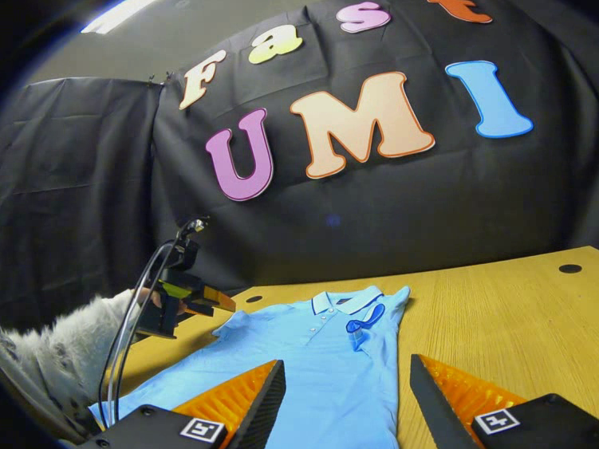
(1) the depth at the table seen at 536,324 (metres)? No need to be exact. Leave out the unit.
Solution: 0.21
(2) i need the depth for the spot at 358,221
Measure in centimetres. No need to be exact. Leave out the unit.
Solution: 68
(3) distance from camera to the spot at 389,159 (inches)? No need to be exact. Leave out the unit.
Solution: 24
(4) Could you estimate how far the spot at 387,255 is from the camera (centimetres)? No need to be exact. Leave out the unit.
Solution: 66
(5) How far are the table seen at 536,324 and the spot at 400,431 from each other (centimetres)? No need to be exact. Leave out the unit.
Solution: 25
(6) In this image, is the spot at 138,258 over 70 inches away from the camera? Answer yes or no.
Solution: no
